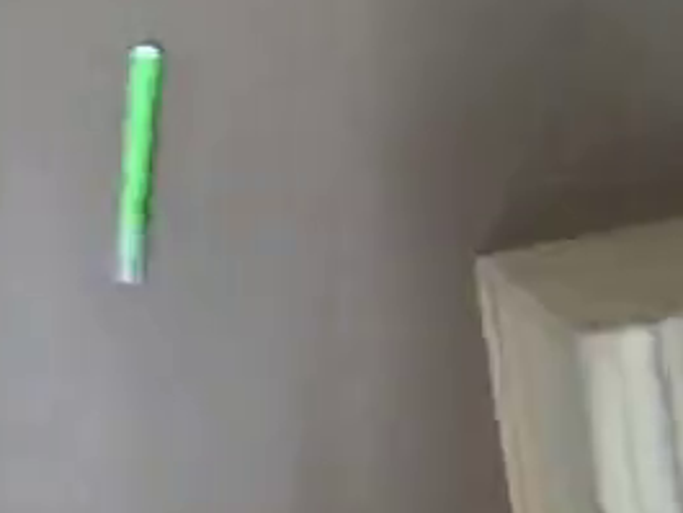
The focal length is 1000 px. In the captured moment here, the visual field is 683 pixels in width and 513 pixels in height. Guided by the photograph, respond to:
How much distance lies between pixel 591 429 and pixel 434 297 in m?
0.207

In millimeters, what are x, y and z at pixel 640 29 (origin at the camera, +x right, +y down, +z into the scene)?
(163, -124, 570)

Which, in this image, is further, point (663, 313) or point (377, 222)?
point (377, 222)

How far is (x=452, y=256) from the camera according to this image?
0.581m

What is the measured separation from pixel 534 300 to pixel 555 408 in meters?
0.048

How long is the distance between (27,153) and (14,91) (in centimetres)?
3.5

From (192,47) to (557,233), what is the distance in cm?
23.2

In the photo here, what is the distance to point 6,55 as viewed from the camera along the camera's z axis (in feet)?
1.809

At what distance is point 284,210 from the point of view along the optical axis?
57.2 cm

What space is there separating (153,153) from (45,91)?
0.228ft

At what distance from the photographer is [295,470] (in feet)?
1.946

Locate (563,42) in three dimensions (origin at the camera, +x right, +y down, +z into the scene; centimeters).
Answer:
(12.1, -11.7, 56.9)

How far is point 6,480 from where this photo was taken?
58.4cm

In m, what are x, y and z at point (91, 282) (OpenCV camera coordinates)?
(-0.145, 0.015, 0.571)

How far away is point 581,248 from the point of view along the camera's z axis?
54.8 centimetres

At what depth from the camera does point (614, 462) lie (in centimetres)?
38.4

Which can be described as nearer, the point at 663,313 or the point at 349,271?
the point at 663,313

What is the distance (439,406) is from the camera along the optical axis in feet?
1.945

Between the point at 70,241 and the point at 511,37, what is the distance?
272mm

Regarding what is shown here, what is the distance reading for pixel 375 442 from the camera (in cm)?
59.3
